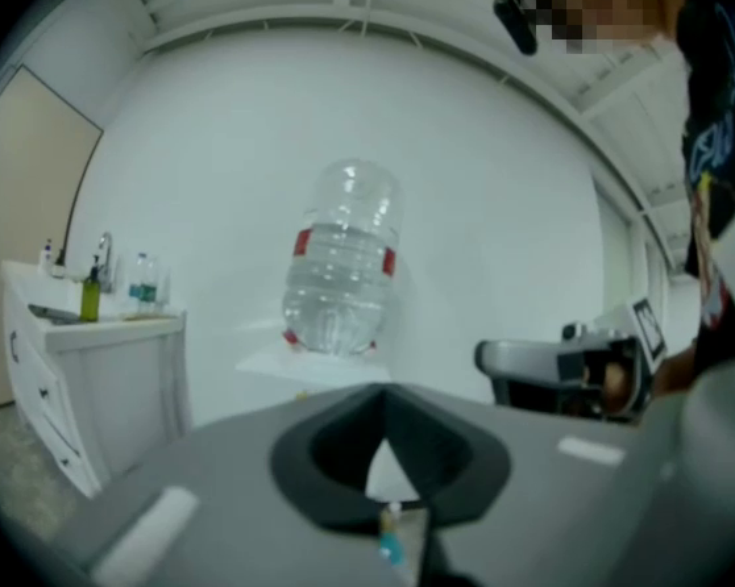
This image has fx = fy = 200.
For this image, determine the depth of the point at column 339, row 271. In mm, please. Approximately 368 mm.
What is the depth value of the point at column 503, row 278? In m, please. Maybe 0.748 m.
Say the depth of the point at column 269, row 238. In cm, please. It's 63.3 cm away.
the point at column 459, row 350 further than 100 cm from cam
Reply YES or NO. NO
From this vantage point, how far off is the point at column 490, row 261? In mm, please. 741 mm from the camera.
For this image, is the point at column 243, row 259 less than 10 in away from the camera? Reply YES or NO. NO
